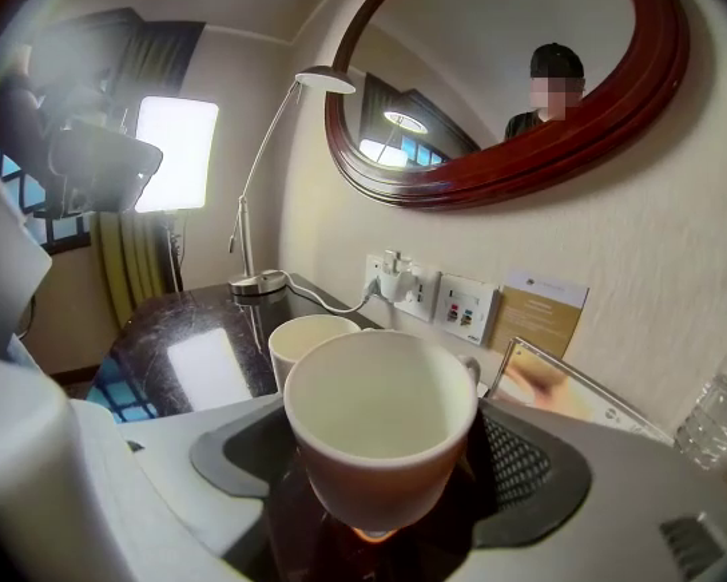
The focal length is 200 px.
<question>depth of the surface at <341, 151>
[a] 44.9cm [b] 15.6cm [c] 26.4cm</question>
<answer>a</answer>
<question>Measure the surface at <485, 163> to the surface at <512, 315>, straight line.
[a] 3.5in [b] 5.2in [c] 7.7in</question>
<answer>c</answer>
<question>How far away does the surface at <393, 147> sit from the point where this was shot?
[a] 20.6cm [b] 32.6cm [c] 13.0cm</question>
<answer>b</answer>
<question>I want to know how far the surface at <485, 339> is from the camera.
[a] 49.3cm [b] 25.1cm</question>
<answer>b</answer>
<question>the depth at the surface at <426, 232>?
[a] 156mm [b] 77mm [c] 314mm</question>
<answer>c</answer>
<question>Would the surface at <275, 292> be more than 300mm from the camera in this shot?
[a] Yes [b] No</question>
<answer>a</answer>
